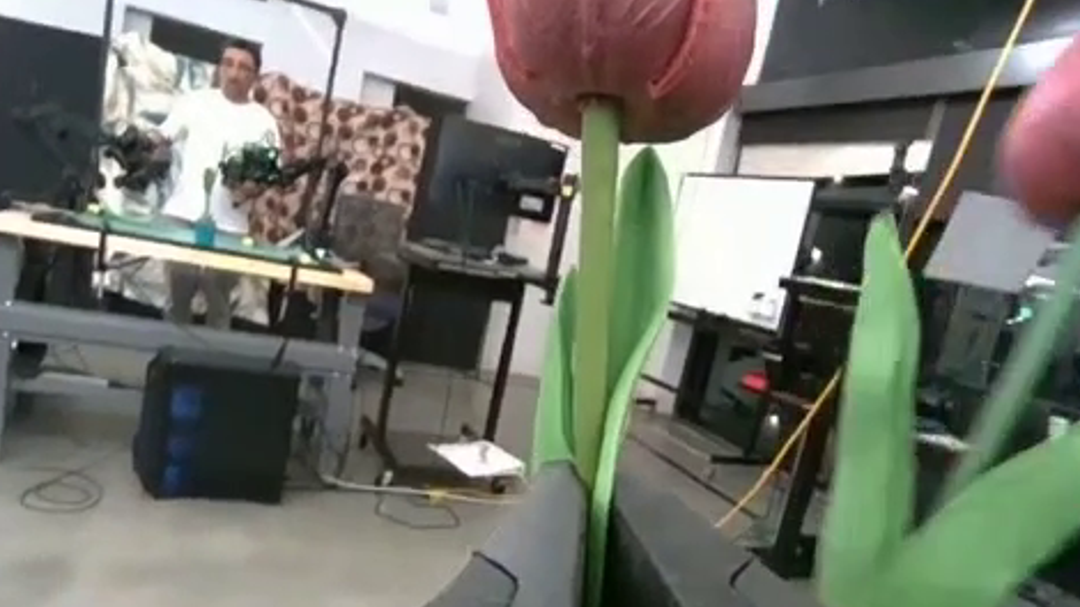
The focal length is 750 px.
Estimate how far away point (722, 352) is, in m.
4.920
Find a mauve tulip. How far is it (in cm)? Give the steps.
Pixel: (623, 28)
Edge pixels: (497, 49), (752, 49)
Apparent size = 752 - 497 = 255 px
True size: about 3.6 cm
Distance = focal length * true size / apparent size = 750 * 3.6 / 255 = 10.6 cm
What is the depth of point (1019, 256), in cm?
307.3
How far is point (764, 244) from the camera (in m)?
4.500
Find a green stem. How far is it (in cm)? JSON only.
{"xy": [603, 118], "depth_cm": 10.5}
